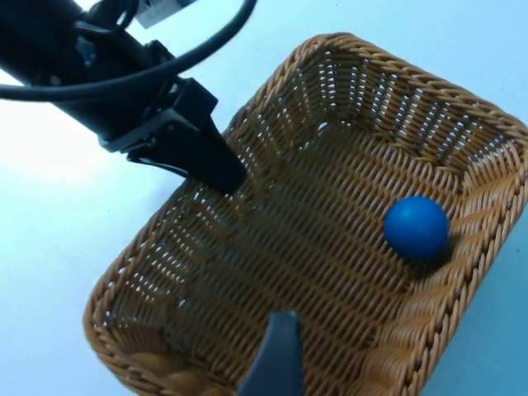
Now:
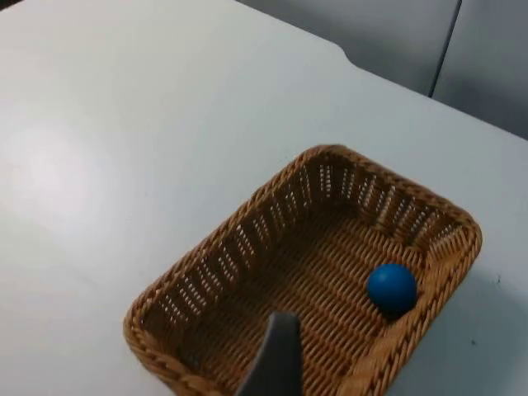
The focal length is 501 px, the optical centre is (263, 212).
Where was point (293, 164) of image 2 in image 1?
[282, 69]
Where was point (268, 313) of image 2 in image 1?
[269, 274]
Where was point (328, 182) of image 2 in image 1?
[332, 87]
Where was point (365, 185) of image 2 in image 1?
[381, 88]
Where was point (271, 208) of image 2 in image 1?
[259, 135]
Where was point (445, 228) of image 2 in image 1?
[489, 143]
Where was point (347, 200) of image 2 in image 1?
[358, 109]
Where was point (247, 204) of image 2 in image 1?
[226, 135]
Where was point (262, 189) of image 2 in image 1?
[244, 111]
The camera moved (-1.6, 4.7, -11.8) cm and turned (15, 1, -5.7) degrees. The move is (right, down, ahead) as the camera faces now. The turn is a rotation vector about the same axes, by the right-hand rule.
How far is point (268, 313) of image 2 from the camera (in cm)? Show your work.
Match in image 1: (269, 274)
Lens distortion: small
Corrected for the turn = (269, 274) rotated by (-15, -1, 5.7) degrees = (247, 415)
Shift in y = 415 - 313 = 102 px
Pixels from centre = 415 - 212 = 203 px
Depth = (focal length * move down - pixels from centre * move ahead) / shift = (501 * 4.7 - 203 * (-11.8)) / 102 = (2354.7 - (-2395.4)) / 102 = 4750.1 / 102 = 46.6 cm
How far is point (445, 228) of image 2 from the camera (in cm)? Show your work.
Match in image 1: (489, 143)
Lens distortion: small
Corrected for the turn = (489, 143) rotated by (-15, -1, 5.7) degrees = (479, 297)
Shift in y = 297 - 228 = 69 px
Pixels from centre = 297 - 212 = 85 px
Depth = (focal length * move down - pixels from centre * move ahead) / shift = (501 * 4.7 - 85 * (-11.8)) / 69 = (2354.7 - (-1003)) / 69 = 3357.7 / 69 = 48.7 cm
